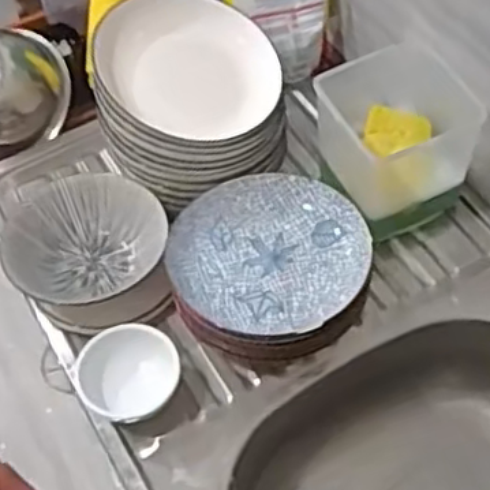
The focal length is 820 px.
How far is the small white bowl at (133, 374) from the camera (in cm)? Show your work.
Edges: (70, 374), (182, 374)
Physical size: about 10.8 cm
Size in the image = 182 - 70 = 112 px
Depth = focal length * physical size / size in the image = 820 * 10.8 / 112 = 79.1 cm
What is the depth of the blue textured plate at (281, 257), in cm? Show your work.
Edges: (164, 257), (372, 257)
Physical size: about 20.8 cm
Size in the image = 372 - 164 = 208 px
Depth = focal length * physical size / size in the image = 820 * 20.8 / 208 = 82.0 cm
